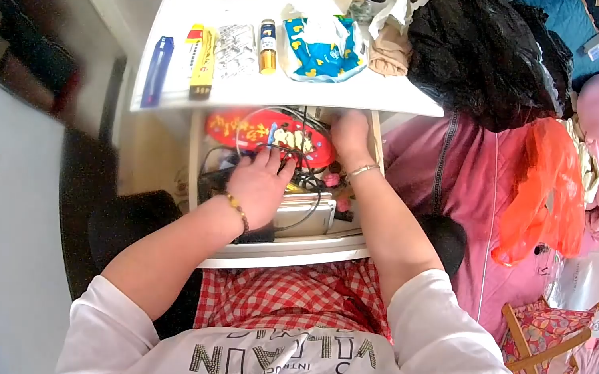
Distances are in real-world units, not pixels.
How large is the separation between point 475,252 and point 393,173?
271 mm

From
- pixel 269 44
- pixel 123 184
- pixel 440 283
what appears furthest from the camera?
pixel 123 184

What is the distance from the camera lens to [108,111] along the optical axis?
58.3cm

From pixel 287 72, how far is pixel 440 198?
0.375 metres

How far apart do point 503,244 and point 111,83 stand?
1065 millimetres

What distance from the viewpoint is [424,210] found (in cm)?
47.8

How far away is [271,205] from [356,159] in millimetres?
153

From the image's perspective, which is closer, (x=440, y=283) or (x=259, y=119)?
(x=440, y=283)

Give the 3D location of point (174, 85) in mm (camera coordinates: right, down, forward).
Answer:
(-155, -124, 258)

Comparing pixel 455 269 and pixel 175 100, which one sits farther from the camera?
pixel 455 269

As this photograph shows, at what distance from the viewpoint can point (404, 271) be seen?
0.291 metres

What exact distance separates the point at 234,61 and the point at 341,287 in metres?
0.397

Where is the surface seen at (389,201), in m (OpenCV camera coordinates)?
(0.127, 0.021, 0.332)

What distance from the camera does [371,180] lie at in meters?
0.352

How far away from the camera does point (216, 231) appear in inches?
10.66

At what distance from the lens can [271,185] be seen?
0.335 metres

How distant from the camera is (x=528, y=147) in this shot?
318mm

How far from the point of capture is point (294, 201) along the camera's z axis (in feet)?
1.384

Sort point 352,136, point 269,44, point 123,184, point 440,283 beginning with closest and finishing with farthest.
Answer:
point 440,283
point 269,44
point 352,136
point 123,184

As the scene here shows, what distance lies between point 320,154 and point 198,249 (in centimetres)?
27.4

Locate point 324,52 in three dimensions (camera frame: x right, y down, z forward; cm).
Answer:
(3.0, -16.7, 27.4)

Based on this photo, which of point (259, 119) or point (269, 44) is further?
point (259, 119)

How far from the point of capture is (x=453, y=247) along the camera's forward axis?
410 mm
